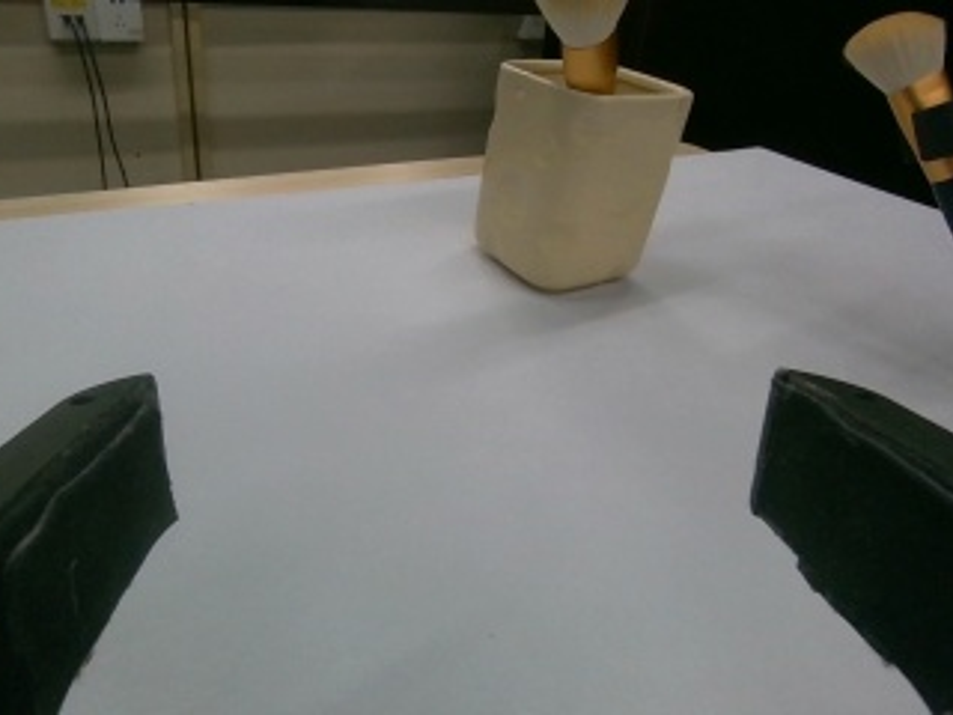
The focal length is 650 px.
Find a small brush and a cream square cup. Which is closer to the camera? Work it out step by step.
Small brush: at (894, 52), depth ≈ 28.4 cm
Cream square cup: at (582, 147), depth ≈ 31.4 cm
Depths: 28.4 < 31.4
Closer: small brush
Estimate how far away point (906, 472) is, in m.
0.071
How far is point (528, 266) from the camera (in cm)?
35.7
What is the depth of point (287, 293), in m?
0.337
